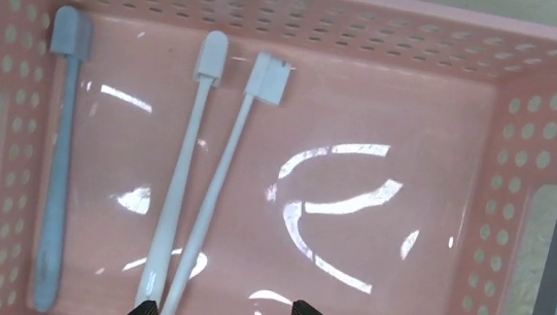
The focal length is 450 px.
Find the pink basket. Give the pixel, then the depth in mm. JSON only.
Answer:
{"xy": [447, 36], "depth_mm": 224}

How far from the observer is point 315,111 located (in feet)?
0.918

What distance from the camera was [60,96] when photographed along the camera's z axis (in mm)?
259

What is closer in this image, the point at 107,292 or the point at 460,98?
the point at 107,292

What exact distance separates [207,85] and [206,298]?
0.132 metres

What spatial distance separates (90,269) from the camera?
26.8cm

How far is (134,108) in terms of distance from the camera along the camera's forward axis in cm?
26.8

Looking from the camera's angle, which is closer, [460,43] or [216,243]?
[460,43]

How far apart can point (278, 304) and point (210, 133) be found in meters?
0.117

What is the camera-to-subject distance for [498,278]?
25.4 centimetres

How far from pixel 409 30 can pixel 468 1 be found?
0.091m

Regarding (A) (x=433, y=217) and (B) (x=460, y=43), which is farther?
(A) (x=433, y=217)

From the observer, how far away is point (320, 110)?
0.280 meters

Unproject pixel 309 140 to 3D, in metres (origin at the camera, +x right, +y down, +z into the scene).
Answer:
(0.018, -0.010, 0.280)

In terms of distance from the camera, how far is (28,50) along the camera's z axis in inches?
8.69

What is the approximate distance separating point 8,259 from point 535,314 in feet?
0.909

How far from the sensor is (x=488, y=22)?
206 millimetres

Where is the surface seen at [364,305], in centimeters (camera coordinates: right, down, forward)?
(5.5, 9.5, 28.7)
